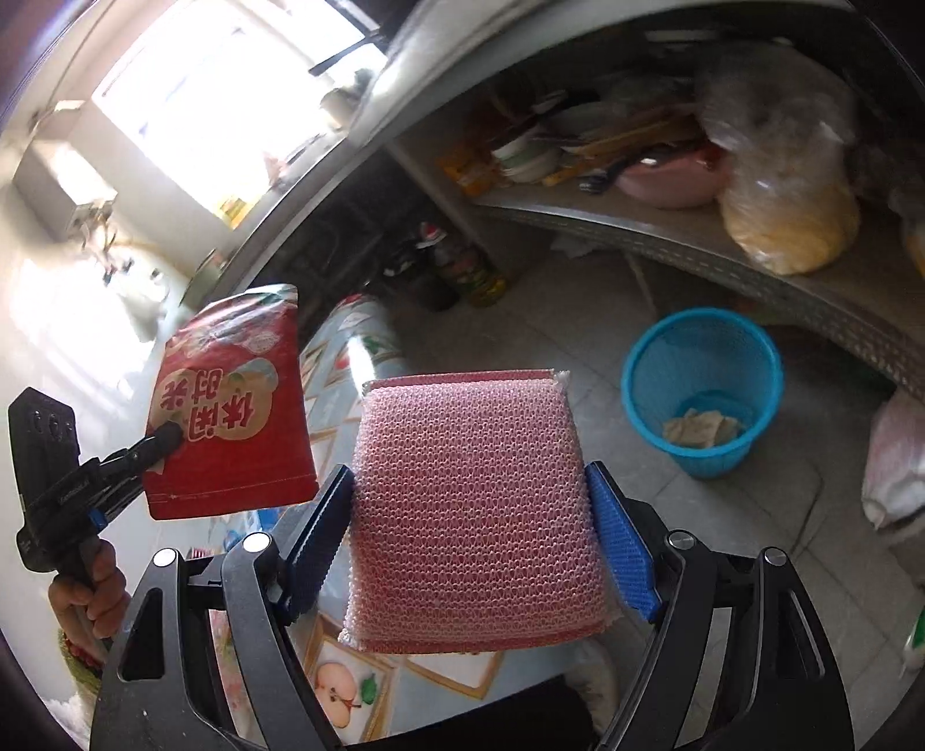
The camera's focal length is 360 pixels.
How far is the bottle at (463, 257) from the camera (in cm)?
121.6
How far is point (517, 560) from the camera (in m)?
0.09
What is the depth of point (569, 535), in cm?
9.7
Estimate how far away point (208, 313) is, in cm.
24.6
